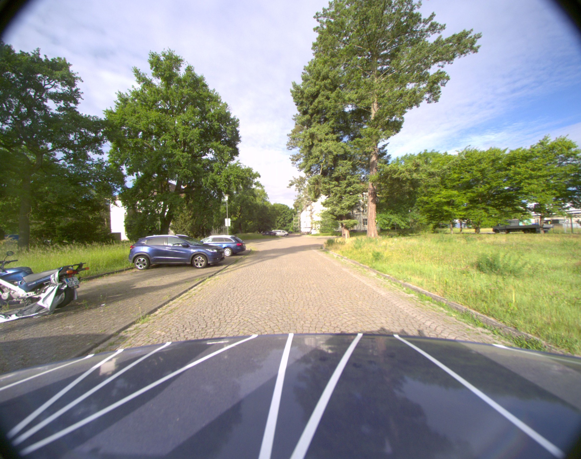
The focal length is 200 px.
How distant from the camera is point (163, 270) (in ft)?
32.4

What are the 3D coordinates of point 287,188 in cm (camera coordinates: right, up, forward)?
(-52, 568, 2680)

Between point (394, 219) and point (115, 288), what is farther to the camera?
point (394, 219)

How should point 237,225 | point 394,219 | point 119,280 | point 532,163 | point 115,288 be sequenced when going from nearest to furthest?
1. point 115,288
2. point 119,280
3. point 394,219
4. point 532,163
5. point 237,225

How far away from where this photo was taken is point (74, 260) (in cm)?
828

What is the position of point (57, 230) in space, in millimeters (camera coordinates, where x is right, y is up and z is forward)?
(-28771, 118, 25058)

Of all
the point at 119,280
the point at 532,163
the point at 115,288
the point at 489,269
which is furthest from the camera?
the point at 532,163

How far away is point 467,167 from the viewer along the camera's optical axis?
24.8 meters

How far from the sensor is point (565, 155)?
19.5 m

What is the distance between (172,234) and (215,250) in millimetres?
54049

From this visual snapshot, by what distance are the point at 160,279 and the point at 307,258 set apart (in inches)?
287

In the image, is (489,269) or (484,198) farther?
(484,198)

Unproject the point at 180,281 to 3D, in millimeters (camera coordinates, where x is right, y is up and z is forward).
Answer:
(-4151, -1853, 7591)

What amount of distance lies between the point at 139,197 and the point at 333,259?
1304 inches

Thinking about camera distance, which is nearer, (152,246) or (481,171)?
(152,246)

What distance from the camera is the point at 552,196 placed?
752 inches

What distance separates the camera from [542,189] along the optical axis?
1923cm

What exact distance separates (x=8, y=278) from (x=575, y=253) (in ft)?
58.3

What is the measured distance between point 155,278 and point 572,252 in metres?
18.0

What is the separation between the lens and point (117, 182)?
18.3 metres

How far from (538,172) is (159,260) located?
111 ft

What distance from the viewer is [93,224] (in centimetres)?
2552

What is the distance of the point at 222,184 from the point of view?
28.3 metres
